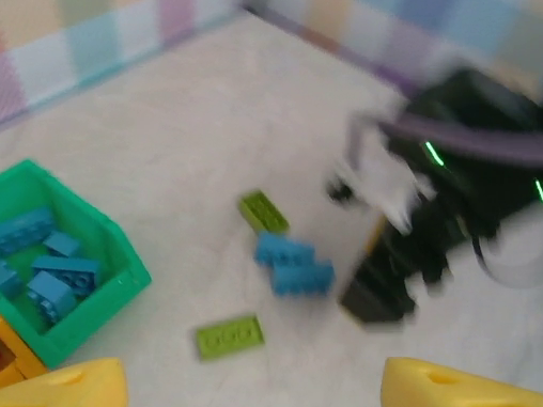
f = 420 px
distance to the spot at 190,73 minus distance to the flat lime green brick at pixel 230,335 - 29.1 centimeters
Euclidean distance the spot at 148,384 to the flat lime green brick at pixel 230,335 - 8.8 centimeters
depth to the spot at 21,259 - 43.2 centimeters
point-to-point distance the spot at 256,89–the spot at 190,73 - 11.2 centimeters
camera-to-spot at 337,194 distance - 36.5 centimeters
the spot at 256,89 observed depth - 69.3 centimeters
